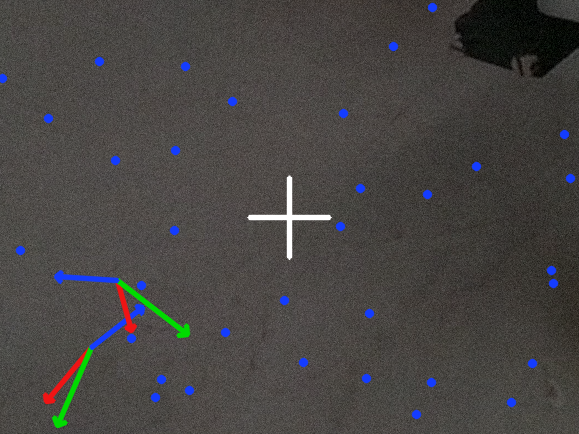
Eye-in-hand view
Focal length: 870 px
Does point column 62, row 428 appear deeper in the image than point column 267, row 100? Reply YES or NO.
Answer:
NO
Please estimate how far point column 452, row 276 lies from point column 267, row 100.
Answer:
0.076 metres
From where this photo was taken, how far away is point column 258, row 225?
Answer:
0.247 metres
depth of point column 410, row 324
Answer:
0.238 metres
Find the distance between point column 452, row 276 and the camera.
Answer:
0.245 metres
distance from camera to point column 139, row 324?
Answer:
0.233 metres
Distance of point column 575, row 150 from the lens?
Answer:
0.264 metres
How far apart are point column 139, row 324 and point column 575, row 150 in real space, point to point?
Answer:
0.138 metres
